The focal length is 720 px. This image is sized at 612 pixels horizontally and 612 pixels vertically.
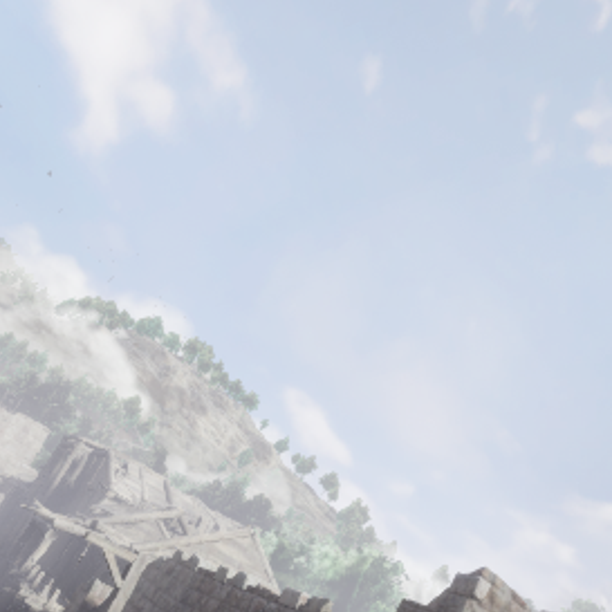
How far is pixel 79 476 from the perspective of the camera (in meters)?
51.0

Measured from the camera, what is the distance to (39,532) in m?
30.8

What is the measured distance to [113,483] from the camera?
142 ft

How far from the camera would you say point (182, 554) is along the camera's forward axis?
59.0 feet

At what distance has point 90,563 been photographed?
2936cm

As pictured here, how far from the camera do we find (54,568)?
33034 millimetres

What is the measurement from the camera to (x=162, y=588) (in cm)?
1763

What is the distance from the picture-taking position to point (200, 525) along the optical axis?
2000 inches
